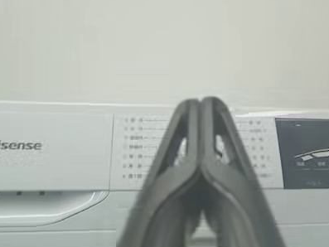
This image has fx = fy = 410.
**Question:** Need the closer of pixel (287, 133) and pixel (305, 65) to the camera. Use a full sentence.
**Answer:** In this photo, of pixel (287, 133) and pixel (305, 65), the one closer to the camera is pixel (287, 133).

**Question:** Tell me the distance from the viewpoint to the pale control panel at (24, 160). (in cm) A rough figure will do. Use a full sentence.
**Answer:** The pale control panel at (24, 160) appears at a camera distance of 45 cm.

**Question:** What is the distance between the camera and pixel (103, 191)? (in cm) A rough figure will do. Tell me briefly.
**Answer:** The range from the camera to pixel (103, 191) is 46 cm.

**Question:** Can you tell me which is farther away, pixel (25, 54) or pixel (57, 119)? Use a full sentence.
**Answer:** Of pixel (25, 54) and pixel (57, 119), the camera is farther from pixel (25, 54).

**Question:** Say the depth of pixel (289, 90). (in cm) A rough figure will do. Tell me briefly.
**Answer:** The depth of pixel (289, 90) is 109 cm.

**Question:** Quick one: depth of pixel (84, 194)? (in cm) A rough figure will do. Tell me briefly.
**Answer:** The camera is separated from pixel (84, 194) by 45 cm.

